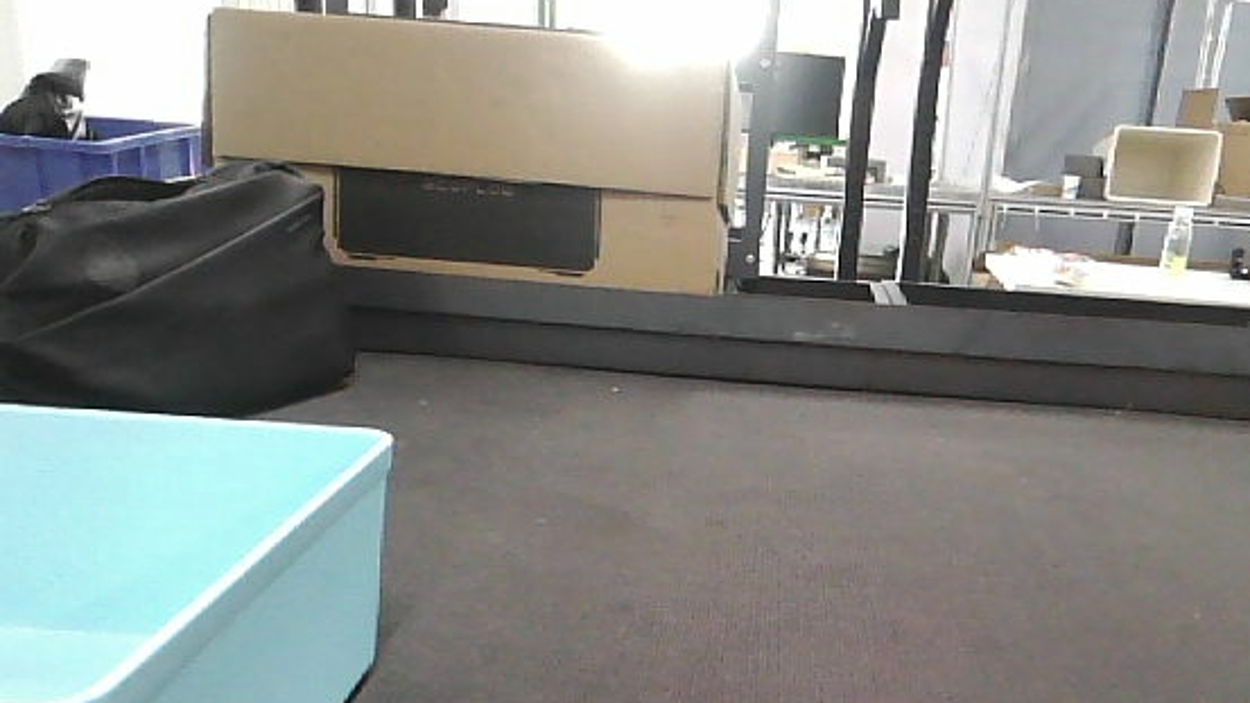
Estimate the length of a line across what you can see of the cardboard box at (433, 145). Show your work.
Actual size ≈ 48.6 cm
Edge pixels: (206, 126), (735, 171)
Apparent size = √((735 - 206)² + (171 - 126)²) = 531 px
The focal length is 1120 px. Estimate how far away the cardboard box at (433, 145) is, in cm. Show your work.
Distance = focal length × actual size / apparent size = 1120 × 48.6 / 531 = 102.5 cm
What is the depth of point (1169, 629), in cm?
58.0
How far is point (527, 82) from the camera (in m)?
1.025
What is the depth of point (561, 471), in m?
0.773
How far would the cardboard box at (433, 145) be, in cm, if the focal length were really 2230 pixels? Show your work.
Distance = focal length × actual size / apparent size = 2230 × 48.6 / 531 = 204.1 cm
